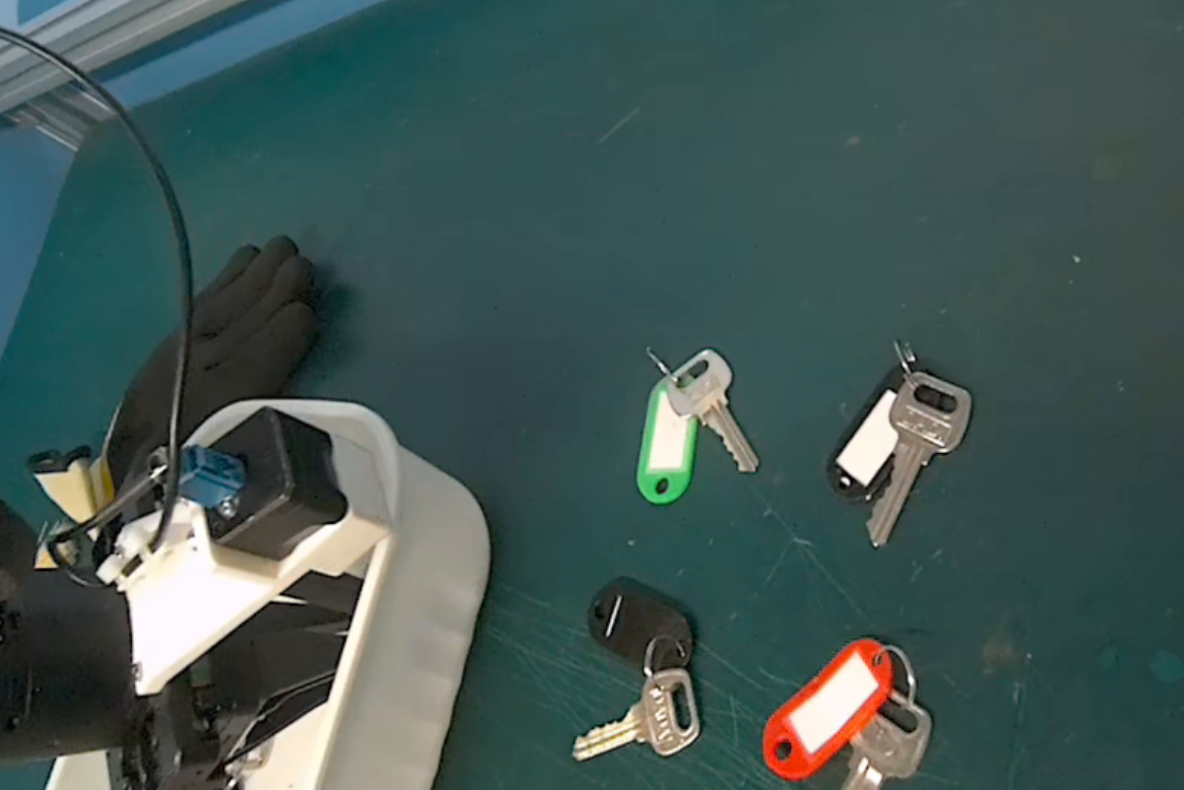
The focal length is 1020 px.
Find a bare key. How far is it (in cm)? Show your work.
Location: (932, 404)
Opposite edges: (877, 544), (943, 381)
Size in pixels = √((943 − 877)² + (544 − 381)²) = 176 px
Real size ≈ 5.4 cm
Distance from the camera = focal length × real size ÷ size in pixels = 1020 × 5.4 ÷ 176 = 31.3 cm
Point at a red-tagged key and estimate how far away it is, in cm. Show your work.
Location: (820, 720)
Opposite edges: (773, 769), (888, 653)
Size in pixels = √((888 − 773)² + (769 − 653)²) = 163 px
Real size ≈ 5.1 cm
Distance from the camera = focal length × real size ÷ size in pixels = 1020 × 5.1 ÷ 163 = 31.9 cm
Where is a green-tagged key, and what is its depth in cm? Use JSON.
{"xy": [668, 429], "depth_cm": 38.8}
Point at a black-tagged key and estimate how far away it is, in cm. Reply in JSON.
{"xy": [638, 625], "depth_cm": 36.6}
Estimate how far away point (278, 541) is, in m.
0.30
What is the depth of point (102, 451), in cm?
58.7
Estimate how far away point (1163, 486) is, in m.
0.29
